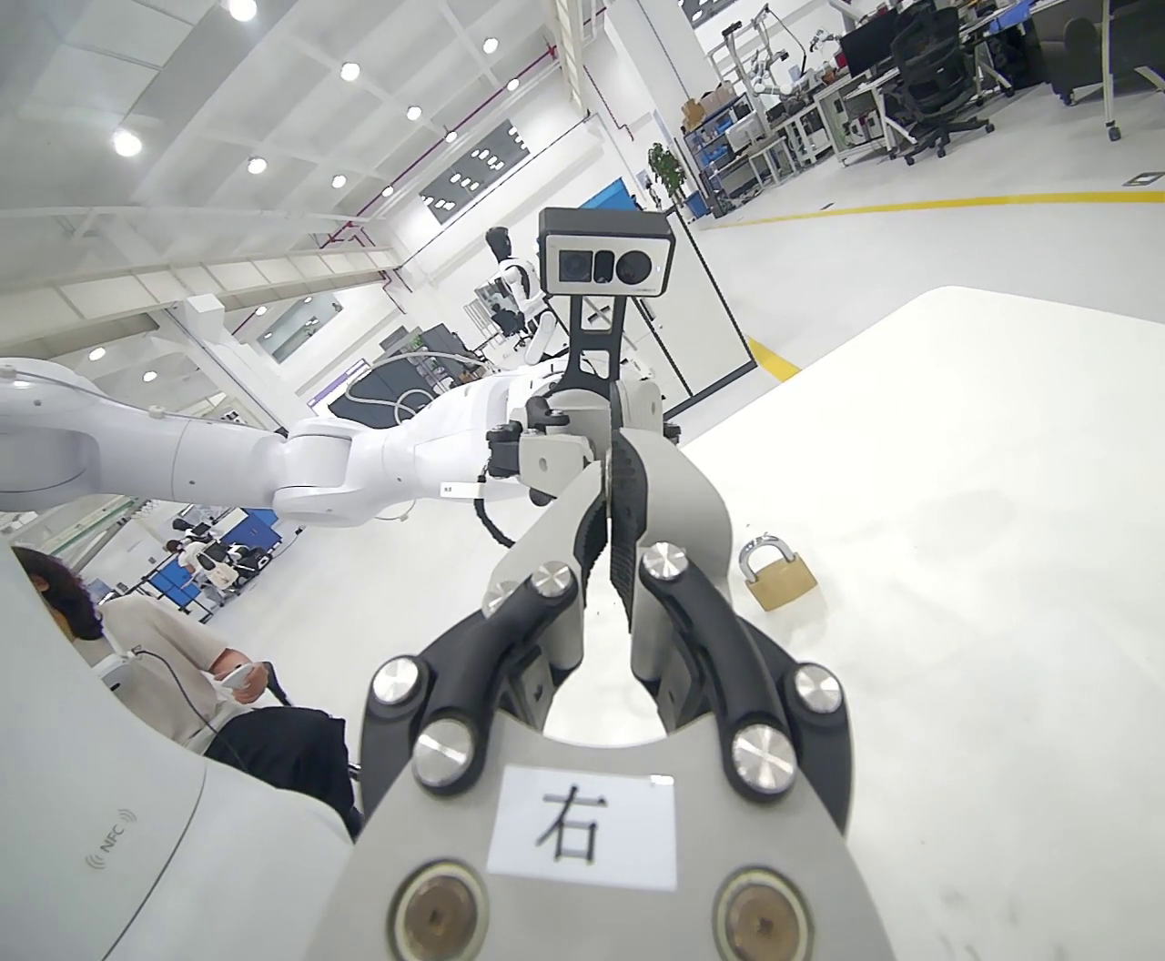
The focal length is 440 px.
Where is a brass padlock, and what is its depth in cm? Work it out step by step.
Location: (777, 581)
Edge pixels: (747, 587), (798, 554)
Apparent size = √((798 − 747)² + (587 − 554)²) = 61 px
True size ≈ 4.3 cm
Distance = focal length × true size / apparent size = 440 × 4.3 / 61 = 31.0 cm
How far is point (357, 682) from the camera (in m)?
2.22
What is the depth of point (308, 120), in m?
3.96
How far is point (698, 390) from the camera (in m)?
2.45
